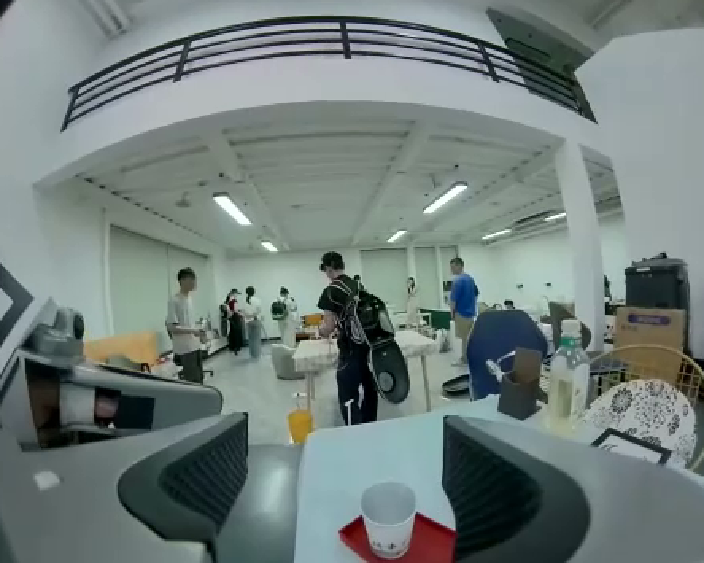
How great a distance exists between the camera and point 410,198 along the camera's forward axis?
403.6cm

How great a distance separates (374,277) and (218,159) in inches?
151.94

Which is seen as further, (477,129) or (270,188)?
(270,188)

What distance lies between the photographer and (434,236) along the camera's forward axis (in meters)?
5.159

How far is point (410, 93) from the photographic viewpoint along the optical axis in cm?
156.8

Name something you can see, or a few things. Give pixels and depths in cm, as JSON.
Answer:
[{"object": "cup", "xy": [390, 514], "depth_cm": 23.2}]

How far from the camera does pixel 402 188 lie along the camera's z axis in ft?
11.896

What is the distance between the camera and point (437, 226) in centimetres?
509.0

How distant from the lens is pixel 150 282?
133.98 inches

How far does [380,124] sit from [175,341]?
3084 millimetres

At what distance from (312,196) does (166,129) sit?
242.5cm

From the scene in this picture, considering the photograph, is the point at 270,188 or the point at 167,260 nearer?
the point at 270,188

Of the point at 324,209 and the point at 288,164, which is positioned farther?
the point at 324,209

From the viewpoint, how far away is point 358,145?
249.3 centimetres

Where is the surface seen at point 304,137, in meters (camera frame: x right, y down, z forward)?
(-0.471, -1.463, 2.243)

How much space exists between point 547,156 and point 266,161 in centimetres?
342.9

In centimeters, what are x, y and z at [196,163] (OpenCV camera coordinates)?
(-172.0, -135.7, 228.7)

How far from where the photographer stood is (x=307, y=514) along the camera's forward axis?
10.82 inches
